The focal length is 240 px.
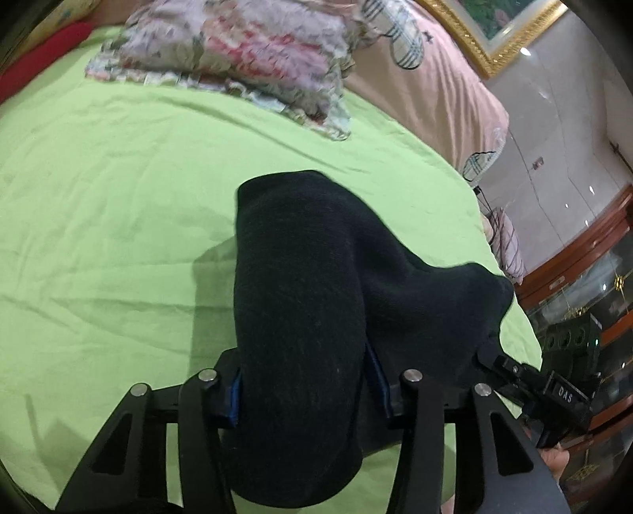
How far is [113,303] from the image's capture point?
0.12 metres

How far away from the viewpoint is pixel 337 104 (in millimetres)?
413

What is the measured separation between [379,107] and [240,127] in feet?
1.38

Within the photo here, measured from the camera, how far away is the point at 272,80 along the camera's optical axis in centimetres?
30.7

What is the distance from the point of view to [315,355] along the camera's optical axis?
80mm

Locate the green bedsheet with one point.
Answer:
[99, 237]

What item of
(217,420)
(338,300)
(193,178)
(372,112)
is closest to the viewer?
(217,420)

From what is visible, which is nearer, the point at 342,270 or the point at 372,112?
the point at 342,270

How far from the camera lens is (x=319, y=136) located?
37.6cm

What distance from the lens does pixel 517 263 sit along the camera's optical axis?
123.0 cm

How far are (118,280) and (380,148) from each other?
1.717ft

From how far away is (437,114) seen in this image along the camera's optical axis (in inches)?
21.99

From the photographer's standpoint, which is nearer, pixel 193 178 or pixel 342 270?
pixel 342 270

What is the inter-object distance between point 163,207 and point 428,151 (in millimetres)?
707

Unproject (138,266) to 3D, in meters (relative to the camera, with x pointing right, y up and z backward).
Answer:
(-0.123, -0.002, -0.141)

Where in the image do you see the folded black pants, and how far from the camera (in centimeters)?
[300, 316], 8.7 centimeters

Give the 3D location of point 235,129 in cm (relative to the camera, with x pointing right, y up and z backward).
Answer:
(-9.9, 17.2, -26.8)

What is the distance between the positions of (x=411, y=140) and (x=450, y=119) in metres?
0.20

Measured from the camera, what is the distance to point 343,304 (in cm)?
9.4
